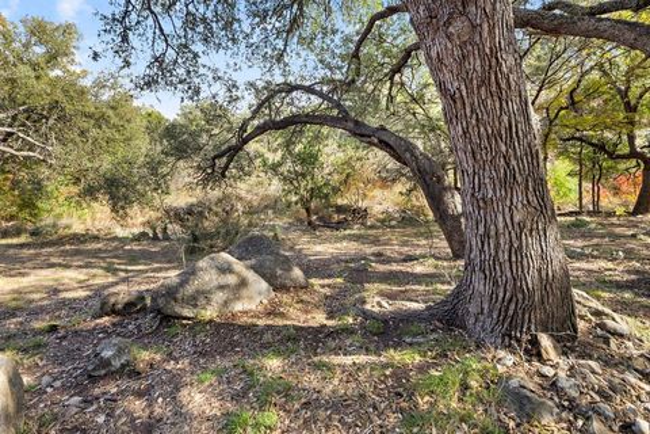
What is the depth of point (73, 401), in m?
2.20
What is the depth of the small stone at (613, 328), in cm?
231.6
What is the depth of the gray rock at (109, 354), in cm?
251.0
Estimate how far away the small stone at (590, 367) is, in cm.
195.9
